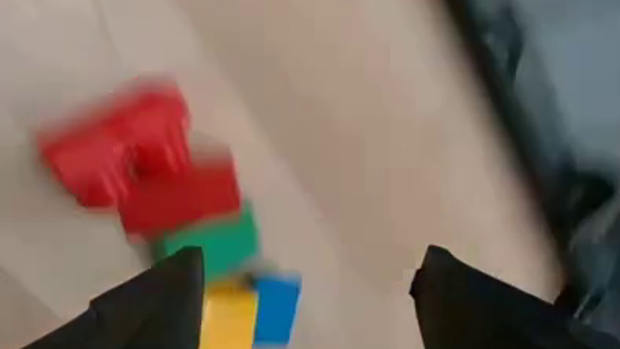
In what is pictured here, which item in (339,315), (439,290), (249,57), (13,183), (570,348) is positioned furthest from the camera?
(339,315)

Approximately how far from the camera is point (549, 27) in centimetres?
42.0

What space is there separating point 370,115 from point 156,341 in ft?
0.963

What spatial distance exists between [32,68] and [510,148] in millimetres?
352

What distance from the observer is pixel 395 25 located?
357 mm

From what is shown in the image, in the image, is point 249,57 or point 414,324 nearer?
point 249,57

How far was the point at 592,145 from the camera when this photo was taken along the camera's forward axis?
0.464 metres

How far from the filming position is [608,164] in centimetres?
48.0

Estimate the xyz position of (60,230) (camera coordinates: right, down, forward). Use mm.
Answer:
(-123, 28, 241)

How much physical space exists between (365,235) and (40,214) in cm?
20.7

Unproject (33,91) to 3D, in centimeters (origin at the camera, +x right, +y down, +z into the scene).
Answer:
(-13.1, -3.9, 23.0)

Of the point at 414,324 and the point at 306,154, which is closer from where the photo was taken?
the point at 306,154

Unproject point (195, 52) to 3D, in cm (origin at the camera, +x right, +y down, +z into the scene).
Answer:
(-6.3, -6.7, 27.6)

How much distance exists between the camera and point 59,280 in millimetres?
242

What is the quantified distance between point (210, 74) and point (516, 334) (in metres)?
0.238

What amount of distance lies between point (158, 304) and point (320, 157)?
0.848 ft

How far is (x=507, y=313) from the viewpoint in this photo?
0.077 meters

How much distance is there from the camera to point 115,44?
0.251 metres

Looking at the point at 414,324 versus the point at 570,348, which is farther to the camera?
the point at 414,324

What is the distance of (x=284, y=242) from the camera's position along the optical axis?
0.317 m

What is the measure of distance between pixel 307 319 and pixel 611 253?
0.324 m

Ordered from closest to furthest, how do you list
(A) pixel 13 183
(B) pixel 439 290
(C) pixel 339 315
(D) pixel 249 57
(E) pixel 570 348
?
1. (E) pixel 570 348
2. (B) pixel 439 290
3. (A) pixel 13 183
4. (D) pixel 249 57
5. (C) pixel 339 315

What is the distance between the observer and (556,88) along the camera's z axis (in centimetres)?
43.1
